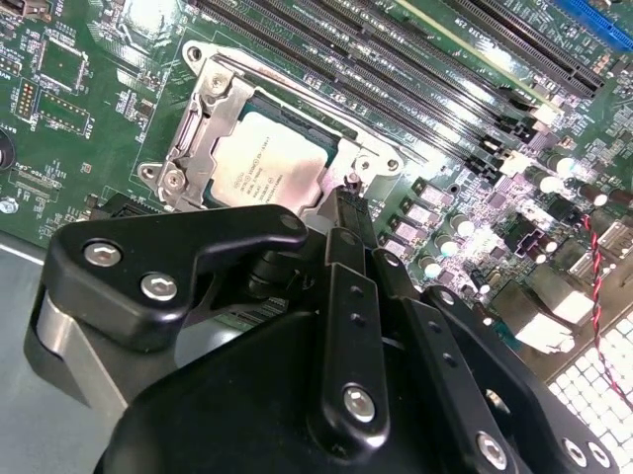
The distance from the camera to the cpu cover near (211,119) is 158 mm.
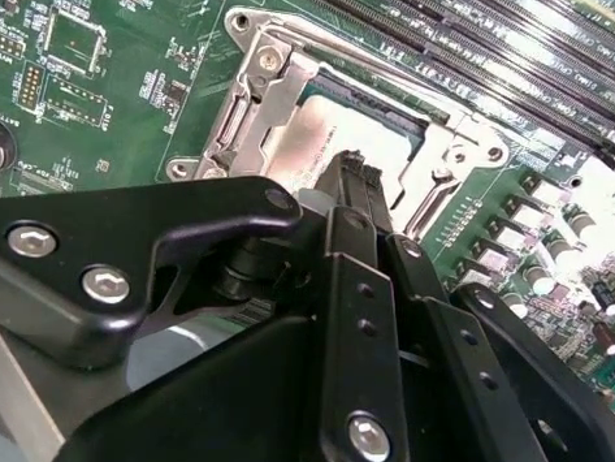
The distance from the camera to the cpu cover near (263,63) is 155 mm.
